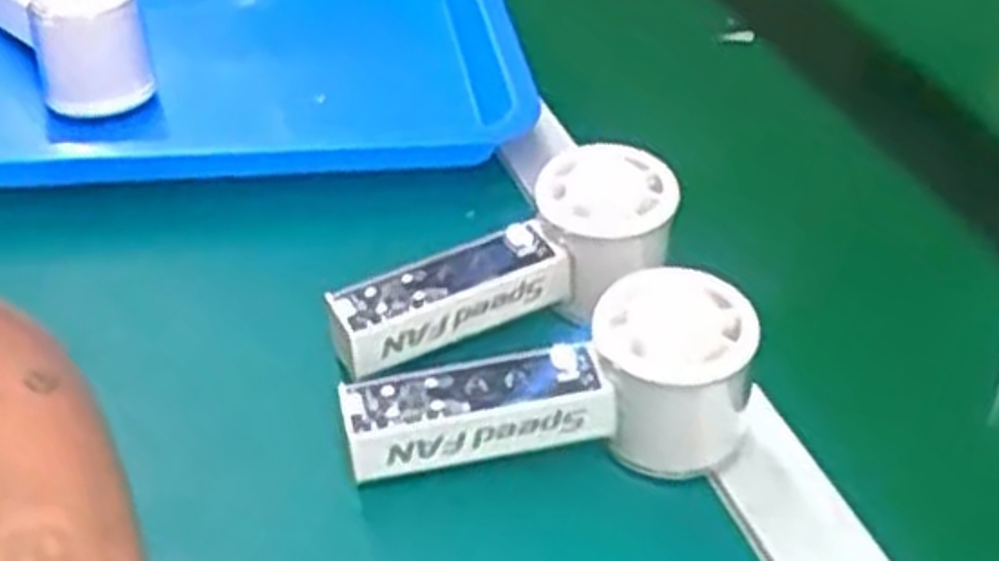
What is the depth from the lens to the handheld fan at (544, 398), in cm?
45.6
